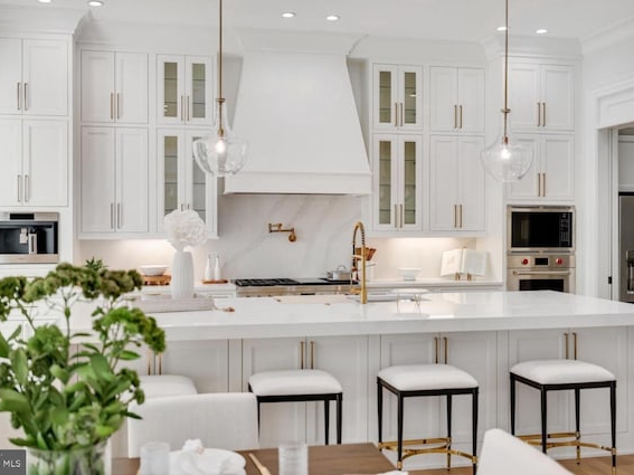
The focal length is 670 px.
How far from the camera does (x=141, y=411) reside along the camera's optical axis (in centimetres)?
191

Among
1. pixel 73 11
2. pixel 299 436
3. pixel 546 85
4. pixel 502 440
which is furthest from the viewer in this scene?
pixel 546 85

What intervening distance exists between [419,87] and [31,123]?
3.17m

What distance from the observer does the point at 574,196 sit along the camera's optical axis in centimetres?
586

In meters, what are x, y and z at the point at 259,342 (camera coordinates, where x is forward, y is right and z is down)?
(3.30, -0.28, 0.52)

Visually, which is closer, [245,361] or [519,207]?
[245,361]

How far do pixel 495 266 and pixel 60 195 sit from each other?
11.9 ft

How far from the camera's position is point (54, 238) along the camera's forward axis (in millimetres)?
5028

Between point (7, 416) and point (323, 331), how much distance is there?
5.18 feet

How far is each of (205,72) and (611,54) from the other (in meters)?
3.31

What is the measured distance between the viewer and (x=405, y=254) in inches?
243

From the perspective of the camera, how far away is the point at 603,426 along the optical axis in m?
3.72

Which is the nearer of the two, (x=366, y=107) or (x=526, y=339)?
(x=526, y=339)

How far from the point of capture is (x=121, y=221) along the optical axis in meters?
5.33

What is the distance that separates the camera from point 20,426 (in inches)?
46.6

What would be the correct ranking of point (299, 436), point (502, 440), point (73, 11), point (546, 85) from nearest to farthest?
point (502, 440), point (299, 436), point (73, 11), point (546, 85)

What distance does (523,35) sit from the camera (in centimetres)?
568

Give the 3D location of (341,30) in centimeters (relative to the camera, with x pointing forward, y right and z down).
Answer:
(555, 20, -171)

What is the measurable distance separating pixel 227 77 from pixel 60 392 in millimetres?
4782

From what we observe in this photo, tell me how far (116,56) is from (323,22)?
167 centimetres

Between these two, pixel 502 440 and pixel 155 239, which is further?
pixel 155 239

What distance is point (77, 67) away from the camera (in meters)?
5.25

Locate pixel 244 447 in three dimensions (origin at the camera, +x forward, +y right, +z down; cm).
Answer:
(195, -21, 61)
